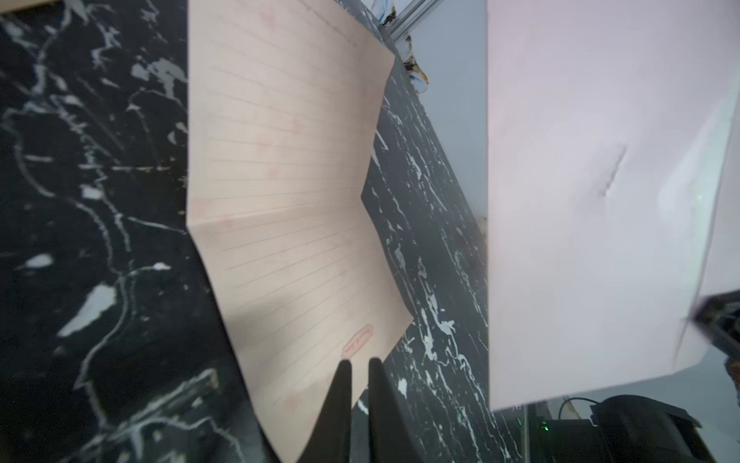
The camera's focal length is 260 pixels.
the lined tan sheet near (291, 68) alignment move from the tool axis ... left 3.2 centimeters, up 9.5 centimeters
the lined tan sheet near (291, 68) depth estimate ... 11.8 centimeters
